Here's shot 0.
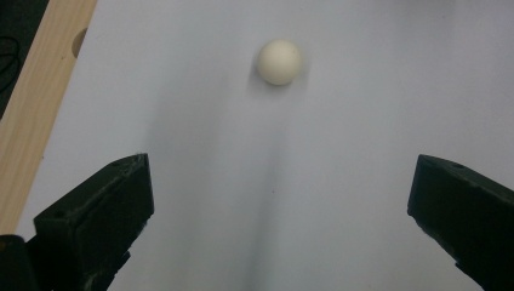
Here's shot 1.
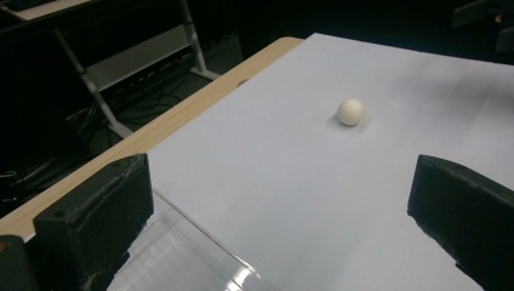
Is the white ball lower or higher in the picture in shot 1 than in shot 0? lower
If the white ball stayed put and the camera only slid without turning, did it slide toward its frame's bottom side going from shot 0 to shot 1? no
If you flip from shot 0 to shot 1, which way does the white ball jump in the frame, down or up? down
